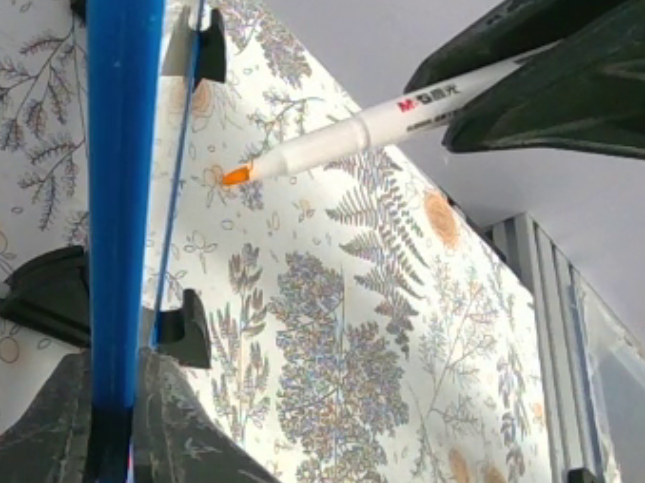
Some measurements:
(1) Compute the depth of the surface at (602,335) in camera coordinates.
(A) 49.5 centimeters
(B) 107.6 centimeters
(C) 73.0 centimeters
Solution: C
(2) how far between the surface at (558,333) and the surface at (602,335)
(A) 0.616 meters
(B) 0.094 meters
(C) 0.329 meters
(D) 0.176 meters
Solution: B
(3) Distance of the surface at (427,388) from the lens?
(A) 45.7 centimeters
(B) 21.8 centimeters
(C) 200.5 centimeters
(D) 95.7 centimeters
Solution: A
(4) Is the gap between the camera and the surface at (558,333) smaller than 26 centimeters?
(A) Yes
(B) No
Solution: B
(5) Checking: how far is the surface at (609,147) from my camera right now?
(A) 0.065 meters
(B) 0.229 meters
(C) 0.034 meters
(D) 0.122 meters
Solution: B
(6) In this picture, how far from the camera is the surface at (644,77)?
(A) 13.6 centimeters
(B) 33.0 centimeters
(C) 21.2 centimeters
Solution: C
